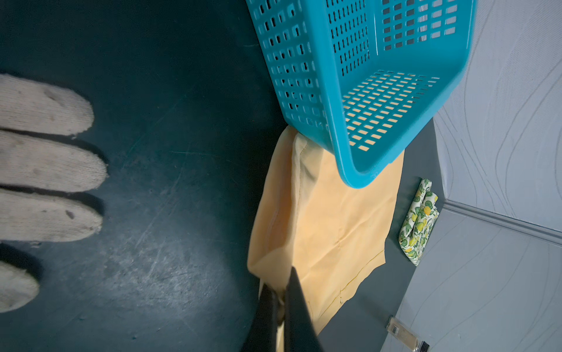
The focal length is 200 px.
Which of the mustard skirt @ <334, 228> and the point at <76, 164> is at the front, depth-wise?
The point at <76, 164>

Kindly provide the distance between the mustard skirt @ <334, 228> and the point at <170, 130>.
26.1cm

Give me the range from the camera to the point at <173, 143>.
16.6cm

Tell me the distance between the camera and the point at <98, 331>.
16.2cm

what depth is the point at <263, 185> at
23.1cm

